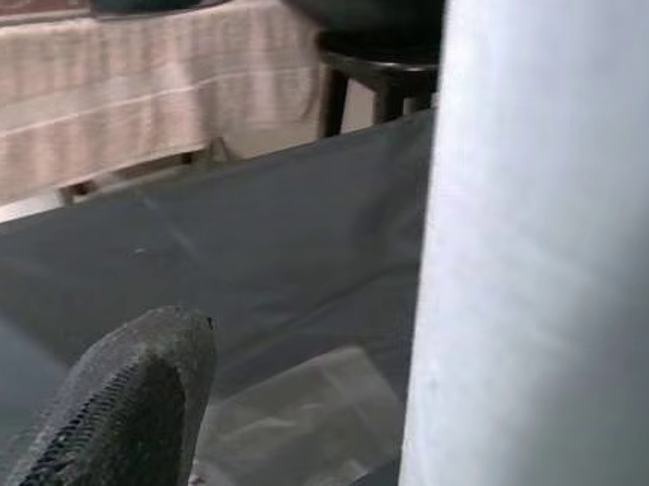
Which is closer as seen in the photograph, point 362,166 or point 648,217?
point 648,217

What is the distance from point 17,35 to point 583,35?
87.3cm

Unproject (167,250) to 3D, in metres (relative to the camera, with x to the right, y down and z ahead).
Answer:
(-0.097, 0.005, 0.384)

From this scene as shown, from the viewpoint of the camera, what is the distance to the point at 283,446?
0.865 ft

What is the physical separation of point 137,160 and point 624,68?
947 millimetres

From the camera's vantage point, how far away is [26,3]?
31.32 inches

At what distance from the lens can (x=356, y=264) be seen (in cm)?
38.4

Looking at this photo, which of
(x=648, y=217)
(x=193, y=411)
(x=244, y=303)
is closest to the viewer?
(x=648, y=217)

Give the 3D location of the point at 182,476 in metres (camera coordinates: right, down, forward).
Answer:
(-0.020, 0.033, 0.086)

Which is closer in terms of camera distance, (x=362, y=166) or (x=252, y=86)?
(x=362, y=166)

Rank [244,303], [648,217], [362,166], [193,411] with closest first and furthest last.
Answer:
[648,217]
[193,411]
[244,303]
[362,166]

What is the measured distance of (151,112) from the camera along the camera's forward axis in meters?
0.929

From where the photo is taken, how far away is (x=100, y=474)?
0.066m

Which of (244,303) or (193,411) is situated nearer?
(193,411)

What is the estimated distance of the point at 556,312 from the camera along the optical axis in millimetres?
70

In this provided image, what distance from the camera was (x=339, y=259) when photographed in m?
0.389

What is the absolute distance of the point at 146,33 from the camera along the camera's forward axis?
87.9cm

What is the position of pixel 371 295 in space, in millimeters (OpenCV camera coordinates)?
(27, 31, 358)

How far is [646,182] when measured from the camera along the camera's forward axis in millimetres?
63

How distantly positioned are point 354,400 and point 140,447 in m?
0.221

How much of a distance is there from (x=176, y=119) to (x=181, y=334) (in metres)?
0.916

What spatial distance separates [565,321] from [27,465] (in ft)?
0.198

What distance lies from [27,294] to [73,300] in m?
0.025
